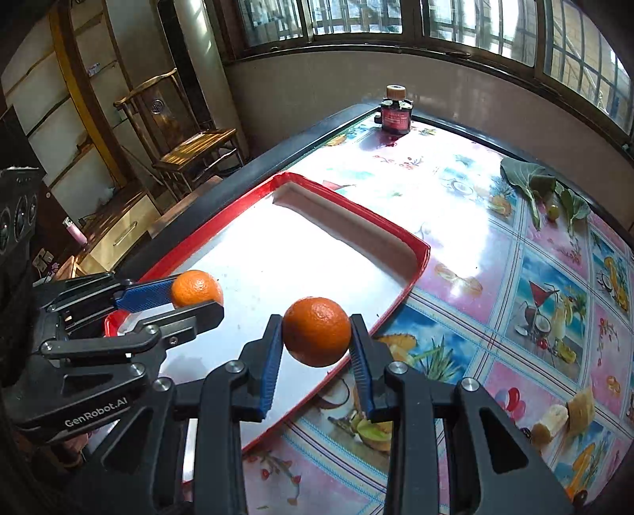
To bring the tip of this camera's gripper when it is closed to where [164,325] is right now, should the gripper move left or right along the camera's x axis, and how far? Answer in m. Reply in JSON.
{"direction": "left", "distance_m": 0.078}

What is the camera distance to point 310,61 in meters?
1.03

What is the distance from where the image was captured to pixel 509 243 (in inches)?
8.57

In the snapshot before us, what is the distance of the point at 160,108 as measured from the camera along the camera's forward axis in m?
1.05

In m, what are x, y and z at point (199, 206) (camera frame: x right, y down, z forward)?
(-0.169, -0.080, 0.324)

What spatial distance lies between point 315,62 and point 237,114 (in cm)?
88.9

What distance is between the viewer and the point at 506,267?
202mm

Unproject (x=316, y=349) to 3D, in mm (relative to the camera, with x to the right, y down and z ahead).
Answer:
(1, 38, 99)

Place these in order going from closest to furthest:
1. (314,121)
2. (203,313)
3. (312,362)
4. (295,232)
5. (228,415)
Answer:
1. (228,415)
2. (312,362)
3. (203,313)
4. (295,232)
5. (314,121)

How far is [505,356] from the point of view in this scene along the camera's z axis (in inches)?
5.99

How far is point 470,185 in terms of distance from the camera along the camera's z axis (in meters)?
0.28

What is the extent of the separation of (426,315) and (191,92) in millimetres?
1789

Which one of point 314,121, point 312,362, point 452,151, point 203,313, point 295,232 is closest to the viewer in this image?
point 312,362

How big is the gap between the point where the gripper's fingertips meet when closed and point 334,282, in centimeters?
9.7

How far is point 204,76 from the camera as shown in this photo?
3.862ft

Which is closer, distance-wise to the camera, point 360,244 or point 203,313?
point 203,313

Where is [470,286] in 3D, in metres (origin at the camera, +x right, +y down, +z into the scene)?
(0.151, 0.025, 0.199)

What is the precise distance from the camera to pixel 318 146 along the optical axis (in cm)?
38.7

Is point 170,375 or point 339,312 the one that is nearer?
point 339,312

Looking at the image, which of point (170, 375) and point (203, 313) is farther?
point (170, 375)

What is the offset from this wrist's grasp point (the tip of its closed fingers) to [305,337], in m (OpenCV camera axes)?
(-0.005, -0.004, -0.030)

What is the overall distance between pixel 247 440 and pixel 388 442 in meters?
0.11

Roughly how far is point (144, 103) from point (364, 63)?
50.12 inches

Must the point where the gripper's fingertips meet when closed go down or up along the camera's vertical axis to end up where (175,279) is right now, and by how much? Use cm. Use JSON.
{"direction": "up", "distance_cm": 2.4}

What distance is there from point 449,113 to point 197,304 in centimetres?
122.2

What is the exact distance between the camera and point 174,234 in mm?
299

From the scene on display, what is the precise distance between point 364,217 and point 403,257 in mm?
56
